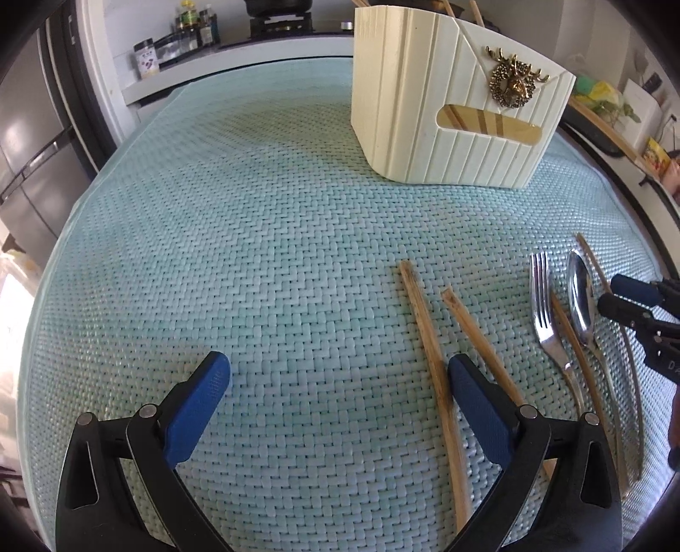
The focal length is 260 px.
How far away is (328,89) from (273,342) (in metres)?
0.348

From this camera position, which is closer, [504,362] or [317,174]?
[504,362]

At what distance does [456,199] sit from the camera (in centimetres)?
17.2

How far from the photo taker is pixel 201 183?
18.2 centimetres

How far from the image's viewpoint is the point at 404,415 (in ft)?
0.331

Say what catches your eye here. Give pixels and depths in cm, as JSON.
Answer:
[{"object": "teal mat", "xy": [254, 254], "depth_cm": 14.4}]

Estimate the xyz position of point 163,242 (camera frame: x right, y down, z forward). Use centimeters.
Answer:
(-11.9, -2.7, 15.0)

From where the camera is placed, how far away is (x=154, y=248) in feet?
0.486

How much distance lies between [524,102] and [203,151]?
0.275 m

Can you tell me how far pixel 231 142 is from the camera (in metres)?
0.217

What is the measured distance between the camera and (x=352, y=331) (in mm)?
122

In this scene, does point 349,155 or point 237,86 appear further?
point 237,86

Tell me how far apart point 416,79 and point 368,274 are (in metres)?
0.117

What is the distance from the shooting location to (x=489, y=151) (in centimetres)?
15.1

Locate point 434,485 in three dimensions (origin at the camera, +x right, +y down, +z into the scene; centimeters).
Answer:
(4.2, 8.8, 8.2)

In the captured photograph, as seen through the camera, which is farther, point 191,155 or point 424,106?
point 191,155

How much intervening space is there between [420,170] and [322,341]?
0.133 m

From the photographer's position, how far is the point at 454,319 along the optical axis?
124 mm
